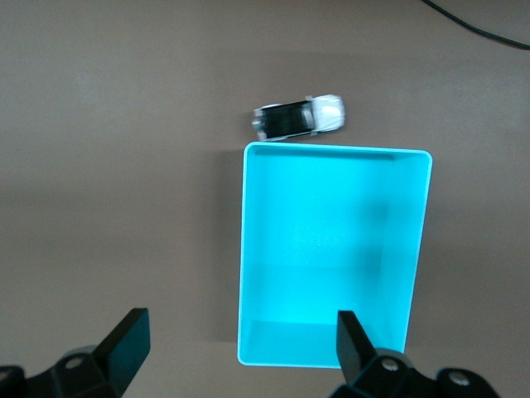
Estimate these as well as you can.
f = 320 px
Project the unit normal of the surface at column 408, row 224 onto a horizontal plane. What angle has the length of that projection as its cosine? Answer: approximately 4°
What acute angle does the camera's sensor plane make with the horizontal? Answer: approximately 9°
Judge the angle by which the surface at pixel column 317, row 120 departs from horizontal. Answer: approximately 2°
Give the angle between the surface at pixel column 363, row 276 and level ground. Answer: approximately 1°
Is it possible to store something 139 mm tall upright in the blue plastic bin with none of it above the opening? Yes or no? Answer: no
